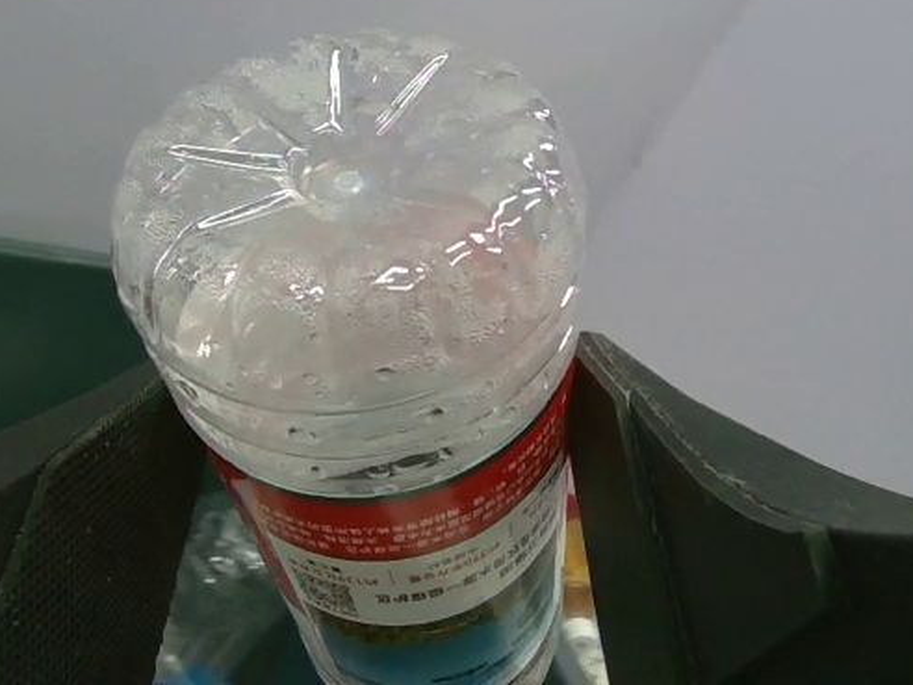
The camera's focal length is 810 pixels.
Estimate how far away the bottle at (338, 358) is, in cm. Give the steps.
Physical span ≈ 5.4 cm
Edges: (154, 358), (570, 358)
Span in pixels = 570 - 154 = 416 px
Distance = focal length · physical span / span in pixels = 810 · 5.4 / 416 = 10.5 cm
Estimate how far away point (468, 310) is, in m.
0.093
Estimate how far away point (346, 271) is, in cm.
9.3
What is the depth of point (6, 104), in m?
0.334
